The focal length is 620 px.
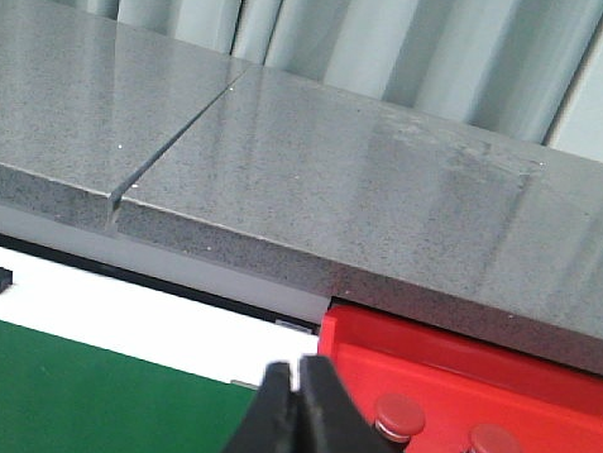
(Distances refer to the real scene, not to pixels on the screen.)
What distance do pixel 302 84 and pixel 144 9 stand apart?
317 mm

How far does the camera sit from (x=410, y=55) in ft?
3.639

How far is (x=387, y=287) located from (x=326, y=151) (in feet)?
0.960

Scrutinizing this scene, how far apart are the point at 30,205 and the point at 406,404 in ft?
1.287

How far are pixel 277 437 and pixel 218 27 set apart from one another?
1084 millimetres

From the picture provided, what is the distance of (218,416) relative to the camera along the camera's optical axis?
0.404 m

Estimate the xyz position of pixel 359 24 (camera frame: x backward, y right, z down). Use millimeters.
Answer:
(-1102, 102, -353)

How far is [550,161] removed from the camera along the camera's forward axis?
3.472 feet

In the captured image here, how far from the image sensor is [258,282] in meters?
0.607

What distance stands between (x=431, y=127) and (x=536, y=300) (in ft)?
1.711

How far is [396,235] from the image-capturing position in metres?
0.646

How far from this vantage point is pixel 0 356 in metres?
0.403

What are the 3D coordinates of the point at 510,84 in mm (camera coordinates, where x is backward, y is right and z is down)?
(-1128, 372, -254)

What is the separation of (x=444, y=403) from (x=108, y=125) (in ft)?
1.532

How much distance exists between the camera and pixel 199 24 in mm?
1101

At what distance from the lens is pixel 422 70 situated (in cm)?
114.2

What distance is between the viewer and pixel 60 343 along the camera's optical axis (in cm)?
42.6

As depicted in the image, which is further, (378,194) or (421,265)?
(378,194)

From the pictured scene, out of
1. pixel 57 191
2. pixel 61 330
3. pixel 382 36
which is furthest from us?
pixel 382 36

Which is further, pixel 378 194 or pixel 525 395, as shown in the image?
pixel 378 194

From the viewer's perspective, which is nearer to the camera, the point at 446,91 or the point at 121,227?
the point at 121,227

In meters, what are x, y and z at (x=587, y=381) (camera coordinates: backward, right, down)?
(-0.590, 0.268, 0.145)

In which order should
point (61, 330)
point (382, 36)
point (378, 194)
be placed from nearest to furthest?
1. point (61, 330)
2. point (378, 194)
3. point (382, 36)
